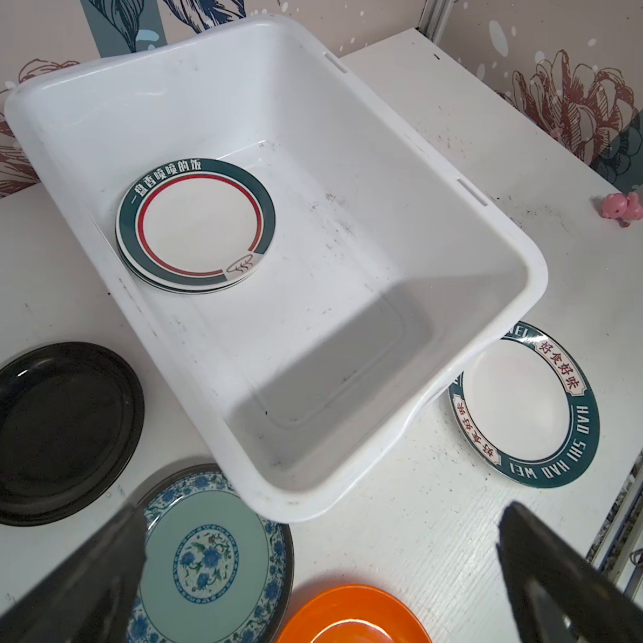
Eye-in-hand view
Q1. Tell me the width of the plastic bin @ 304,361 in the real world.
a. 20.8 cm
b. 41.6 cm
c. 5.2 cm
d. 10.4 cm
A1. b

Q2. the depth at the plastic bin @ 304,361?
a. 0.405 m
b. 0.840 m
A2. a

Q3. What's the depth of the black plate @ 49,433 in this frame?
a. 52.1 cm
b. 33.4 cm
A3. b

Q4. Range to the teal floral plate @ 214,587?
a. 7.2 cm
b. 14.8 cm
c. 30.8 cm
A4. c

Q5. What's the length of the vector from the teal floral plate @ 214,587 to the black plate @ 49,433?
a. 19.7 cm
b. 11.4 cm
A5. a

